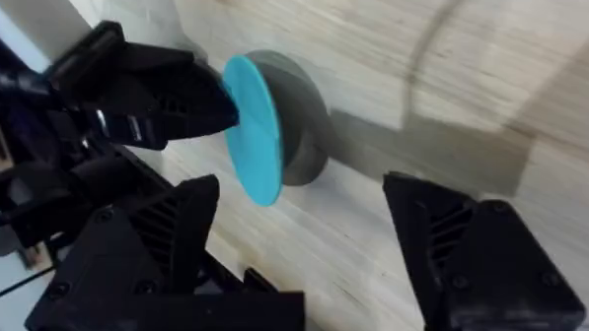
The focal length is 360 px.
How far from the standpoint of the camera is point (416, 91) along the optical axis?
0.205 metres

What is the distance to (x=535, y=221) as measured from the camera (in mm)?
193

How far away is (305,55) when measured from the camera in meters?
0.243

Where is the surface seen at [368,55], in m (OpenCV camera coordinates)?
(0.044, -0.066, 0.215)

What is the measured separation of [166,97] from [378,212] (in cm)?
18.0

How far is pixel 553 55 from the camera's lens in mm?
159

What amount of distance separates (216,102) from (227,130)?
1.60 inches

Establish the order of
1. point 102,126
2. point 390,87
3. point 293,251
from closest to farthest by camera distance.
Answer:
point 390,87, point 102,126, point 293,251

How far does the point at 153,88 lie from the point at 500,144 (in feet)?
0.788

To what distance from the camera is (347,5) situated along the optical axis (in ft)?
0.689

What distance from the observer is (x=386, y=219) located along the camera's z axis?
25.8 cm

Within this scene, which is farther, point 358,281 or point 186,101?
point 358,281

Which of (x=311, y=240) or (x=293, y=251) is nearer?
(x=311, y=240)

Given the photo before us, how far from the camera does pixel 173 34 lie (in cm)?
32.5

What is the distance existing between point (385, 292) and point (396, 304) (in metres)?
0.013

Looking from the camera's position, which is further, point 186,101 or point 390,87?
point 186,101

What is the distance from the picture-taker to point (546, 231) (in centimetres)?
19.1

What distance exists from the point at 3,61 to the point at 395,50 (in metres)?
0.274

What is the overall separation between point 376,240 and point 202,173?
0.676 ft

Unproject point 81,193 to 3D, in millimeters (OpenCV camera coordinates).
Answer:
(-254, 34, 434)

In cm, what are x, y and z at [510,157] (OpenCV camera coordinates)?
(11.3, -0.4, 18.8)

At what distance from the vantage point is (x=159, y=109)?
0.254 metres

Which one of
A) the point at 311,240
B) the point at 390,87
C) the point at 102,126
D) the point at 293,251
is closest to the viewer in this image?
the point at 390,87
